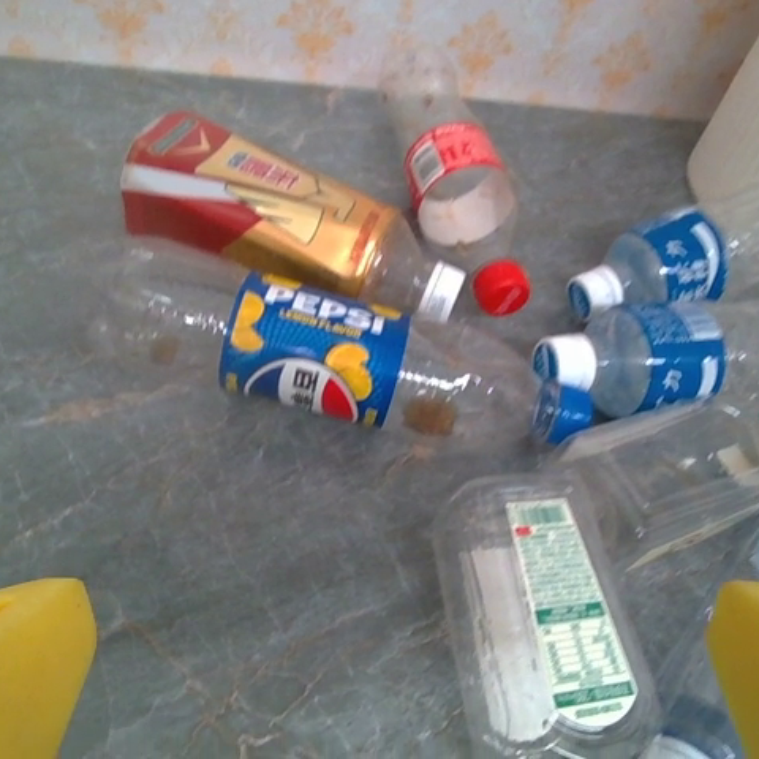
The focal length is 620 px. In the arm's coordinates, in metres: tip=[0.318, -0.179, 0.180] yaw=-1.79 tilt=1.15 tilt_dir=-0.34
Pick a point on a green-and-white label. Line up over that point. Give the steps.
Green-and-white label: pixel (592, 680)
Spot straight below the gripper: below the picture
Gap right in the picture ~ 0.091 m
Gap up in the picture ~ 0.019 m
Picture right, in the arm's axes = (cos(yaw), sin(yaw)) = (cos(-1.79), sin(-1.79)) = (-0.217, -0.976)
Picture up, in the arm's axes = (-sin(yaw), cos(yaw)) = (0.976, -0.217)
Move = gap right * picture right + gap up * picture up = 0.091 * (-0.217, -0.976) + 0.019 * (0.976, -0.217) = (-0.001, -0.093) m
Goal = tip + move = (0.318, -0.179) + (-0.001, -0.093) = (0.317, -0.272) m
Length of the move = sqrt((-0.001)**2 + (-0.093)**2) = 0.093 m
Already lined up (within 0.02 m)? 0.093 >= 0.02, so no
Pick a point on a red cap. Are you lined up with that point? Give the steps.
Red cap: pixel (500, 280)
Spot straight below the gripper: below the picture
Gap right in the picture ~ 0.087 m
Gap up in the picture ~ 0.223 m
Picture right, in the arm's axes = (cos(yaw), sin(yaw)) = (cos(-1.79), sin(-1.79)) = (-0.217, -0.976)
Picture up, in the arm's axes = (-sin(yaw), cos(yaw)) = (0.976, -0.217)
Move = gap right * picture right + gap up * picture up = 0.087 * (-0.217, -0.976) + 0.223 * (0.976, -0.217) = (0.199, -0.133) m
Goal = tip + move = (0.318, -0.179) + (0.199, -0.133) = (0.517, -0.312) m
Length of the move = sqrt(0.199**2 + (-0.133)**2) = 0.239 m
Lined up (within 0.02 m)? 0.239 >= 0.02, so no
